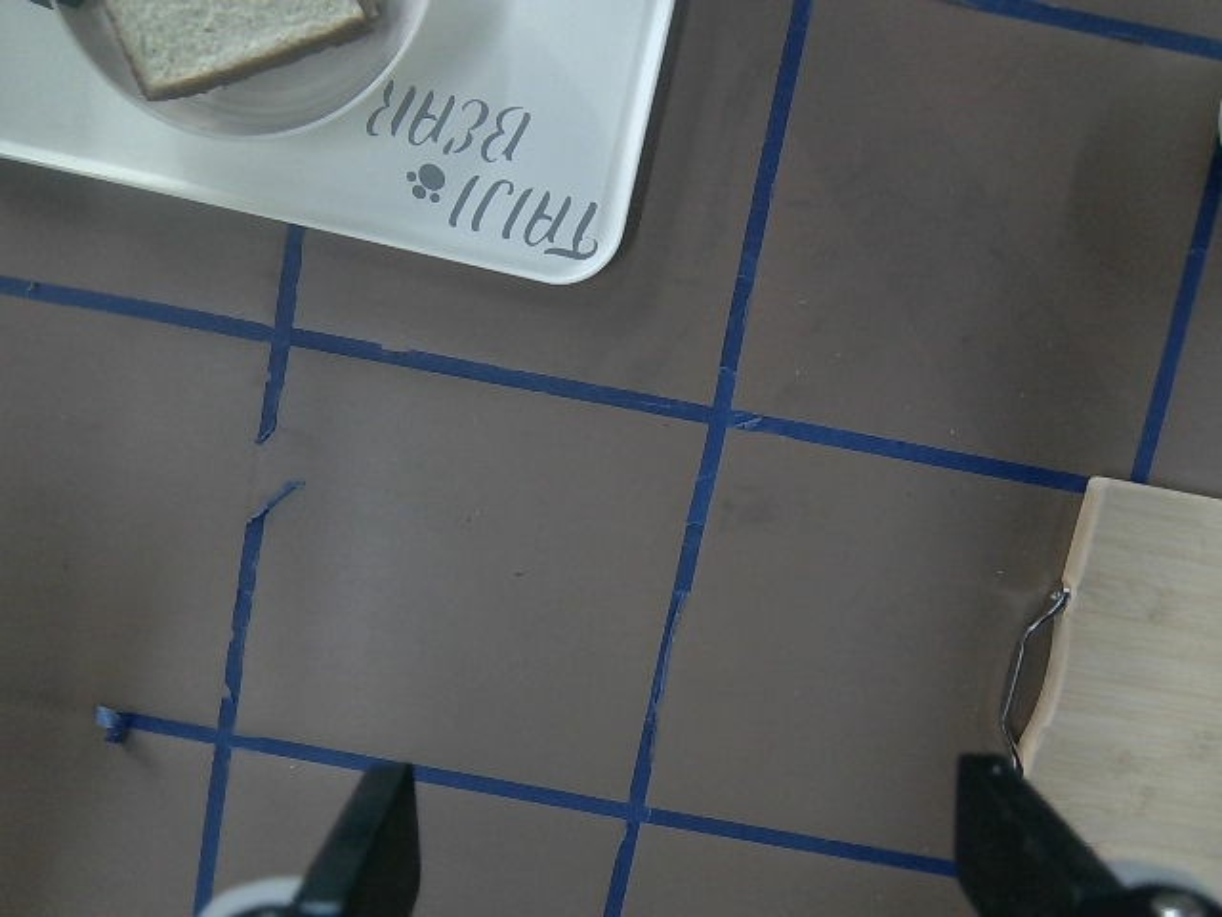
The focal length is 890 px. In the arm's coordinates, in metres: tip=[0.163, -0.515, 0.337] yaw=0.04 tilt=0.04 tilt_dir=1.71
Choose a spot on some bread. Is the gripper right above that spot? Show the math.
Bread: at (184, 46)
Where the gripper would land: (640, 518)
Error right in the image ≈ -0.217 m
Error up in the image ≈ 0.241 m
Image right, in the arm's axes = (cos(yaw), sin(yaw)) = (cos(0.04), sin(0.04)) = (0.999, 0.040)
Image up, in the arm's axes = (-sin(yaw), cos(yaw)) = (-0.040, 0.999)
Move = error right · image right + error up · image up = -0.217 · (0.999, 0.040) + 0.241 · (-0.040, 0.999) = (-0.226, 0.232) m
New position = tip + move = (0.163, -0.515) + (-0.226, 0.232) = (-0.063, -0.283) m
Distance to move = √((-0.226)² + 0.232²) = 0.324 m
Lined up (within 0.02 m)? 0.324 ≥ 0.02, so no
